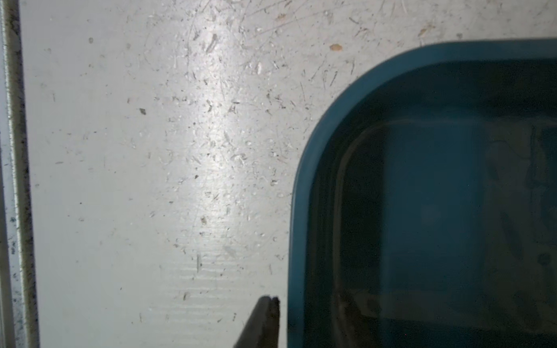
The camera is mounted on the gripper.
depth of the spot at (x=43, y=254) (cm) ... 18.3
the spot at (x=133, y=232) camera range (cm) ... 17.1
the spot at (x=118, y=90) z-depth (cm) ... 16.2
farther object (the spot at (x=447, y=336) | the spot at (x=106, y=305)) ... spot at (x=106, y=305)
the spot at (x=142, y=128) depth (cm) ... 16.2
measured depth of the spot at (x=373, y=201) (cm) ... 13.3
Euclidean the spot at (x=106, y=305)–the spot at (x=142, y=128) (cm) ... 10.7
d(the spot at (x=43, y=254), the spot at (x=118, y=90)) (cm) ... 11.0
